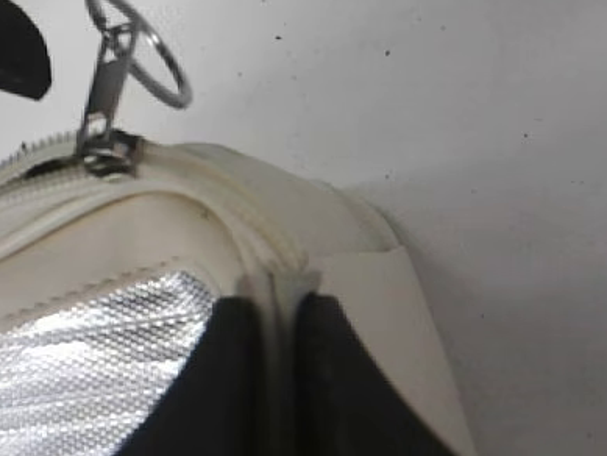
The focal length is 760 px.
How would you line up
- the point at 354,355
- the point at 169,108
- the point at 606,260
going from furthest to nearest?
the point at 169,108 > the point at 606,260 > the point at 354,355

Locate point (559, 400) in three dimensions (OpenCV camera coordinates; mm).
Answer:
(74, 50, 227)

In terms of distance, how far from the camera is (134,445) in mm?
80

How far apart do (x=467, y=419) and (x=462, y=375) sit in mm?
13

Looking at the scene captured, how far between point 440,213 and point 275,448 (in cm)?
14.7

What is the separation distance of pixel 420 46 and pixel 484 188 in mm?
49

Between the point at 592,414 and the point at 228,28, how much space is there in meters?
0.17

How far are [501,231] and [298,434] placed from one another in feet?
0.48

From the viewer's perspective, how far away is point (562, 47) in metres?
0.23

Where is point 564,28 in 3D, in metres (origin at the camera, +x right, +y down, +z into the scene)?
(0.077, -0.059, 0.227)

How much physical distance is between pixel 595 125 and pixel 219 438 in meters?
0.18

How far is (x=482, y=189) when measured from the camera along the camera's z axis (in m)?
0.23

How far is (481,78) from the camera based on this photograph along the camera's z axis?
235 mm

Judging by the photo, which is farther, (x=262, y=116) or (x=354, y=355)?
(x=262, y=116)

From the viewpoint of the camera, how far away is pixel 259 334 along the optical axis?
0.11 metres

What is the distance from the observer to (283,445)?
0.10 meters

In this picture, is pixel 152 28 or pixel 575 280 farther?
pixel 152 28

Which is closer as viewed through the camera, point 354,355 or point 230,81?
point 354,355

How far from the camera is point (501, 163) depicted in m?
0.23

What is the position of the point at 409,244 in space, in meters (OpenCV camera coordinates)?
(0.033, 0.005, 0.242)

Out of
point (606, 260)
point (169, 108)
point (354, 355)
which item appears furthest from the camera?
point (169, 108)

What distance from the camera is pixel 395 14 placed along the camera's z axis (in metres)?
0.24

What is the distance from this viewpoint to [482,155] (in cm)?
23.4
